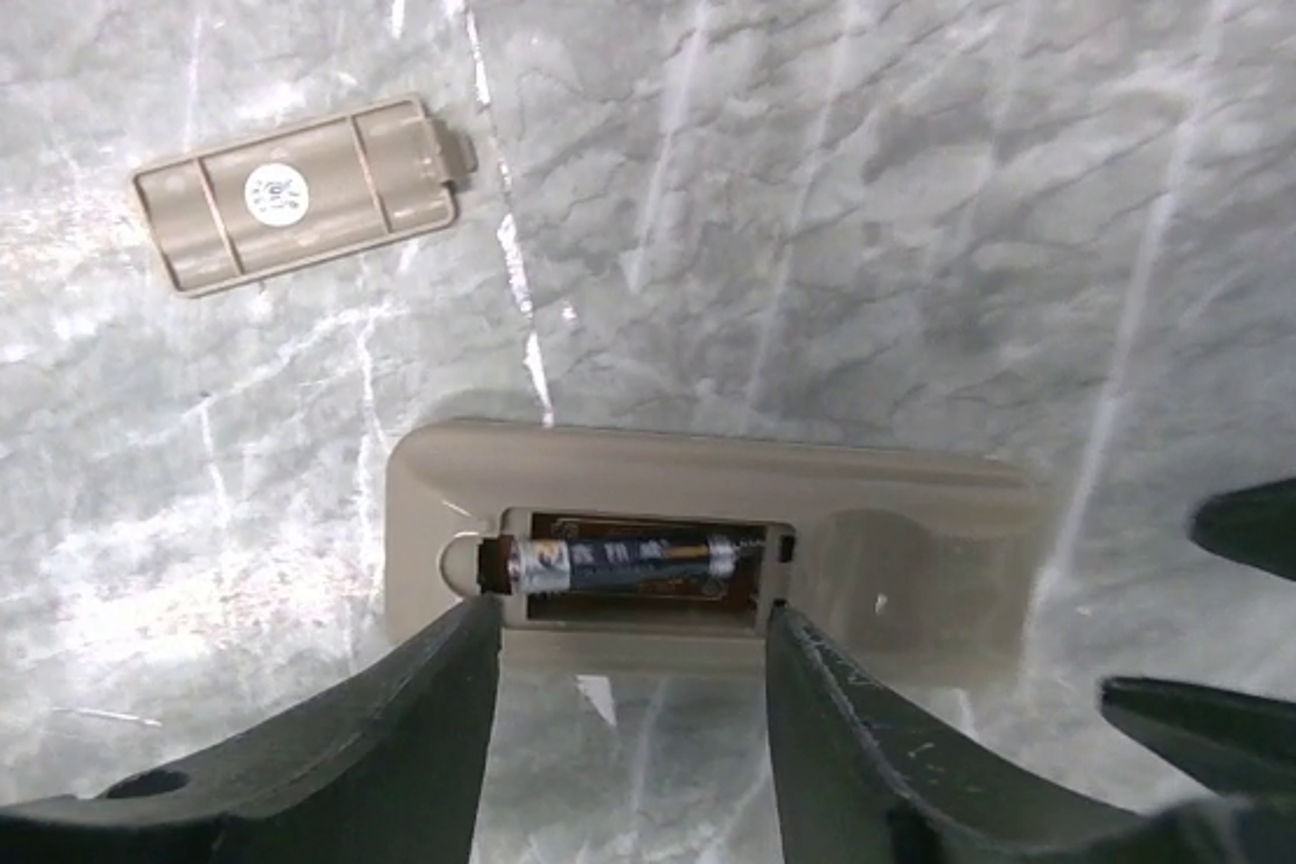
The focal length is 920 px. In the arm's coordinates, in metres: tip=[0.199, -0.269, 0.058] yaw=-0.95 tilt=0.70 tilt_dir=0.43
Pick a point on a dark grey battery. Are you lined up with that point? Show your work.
Dark grey battery: at (540, 566)
Where the gripper would land, going straight down: (619, 584)
Offset right in the picture ~ -0.015 m
Offset up in the picture ~ 0.005 m
Picture right, in the arm's axes = (cos(yaw), sin(yaw)) = (cos(-0.95), sin(-0.95)) = (0.582, -0.813)
Picture up, in the arm's axes = (-sin(yaw), cos(yaw)) = (0.813, 0.582)
Move = offset right * picture right + offset up * picture up = -0.015 * (0.582, -0.813) + 0.005 * (0.813, 0.582) = (-0.005, 0.015) m
Goal = tip + move = (0.199, -0.269) + (-0.005, 0.015) = (0.194, -0.254) m
Length of the move = sqrt((-0.005)**2 + 0.015**2) = 0.016 m
Lined up (within 0.02 m)? 0.016 < 0.02, so yes
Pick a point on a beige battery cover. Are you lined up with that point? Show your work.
Beige battery cover: at (342, 183)
Where the gripper would land, going straight down: (619, 584)
Offset right in the picture ~ -0.050 m
Offset up in the picture ~ 0.074 m
Picture right, in the arm's axes = (cos(yaw), sin(yaw)) = (cos(-0.95), sin(-0.95)) = (0.582, -0.813)
Picture up, in the arm's axes = (-sin(yaw), cos(yaw)) = (0.813, 0.582)
Move = offset right * picture right + offset up * picture up = -0.050 * (0.582, -0.813) + 0.074 * (0.813, 0.582) = (0.031, 0.084) m
Goal = tip + move = (0.199, -0.269) + (0.031, 0.084) = (0.230, -0.185) m
Length of the move = sqrt(0.031**2 + 0.084**2) = 0.090 m
Lined up (within 0.02 m)? 0.090 >= 0.02, so no
